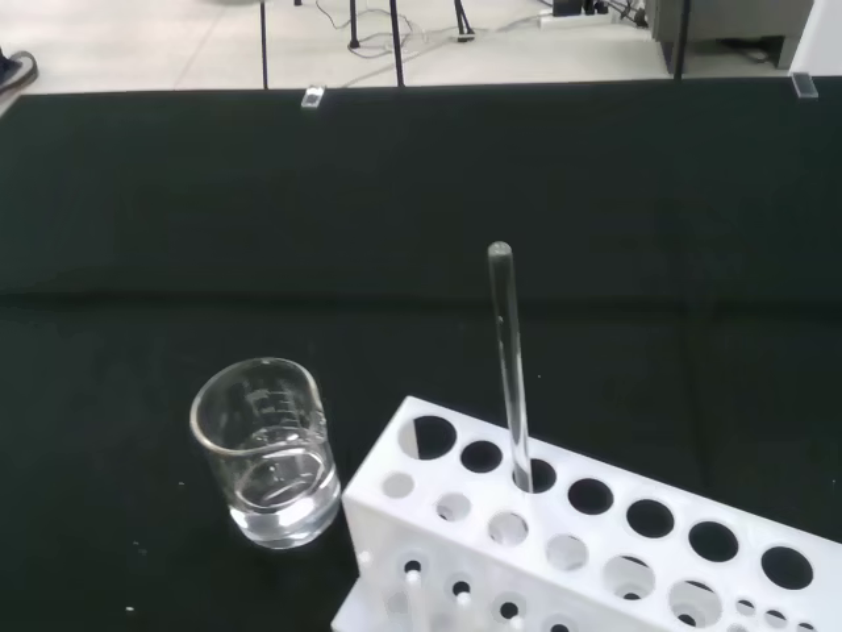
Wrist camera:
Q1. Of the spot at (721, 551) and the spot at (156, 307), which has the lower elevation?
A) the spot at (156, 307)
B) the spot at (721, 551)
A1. A

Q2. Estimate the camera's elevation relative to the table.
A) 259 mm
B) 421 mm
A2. B

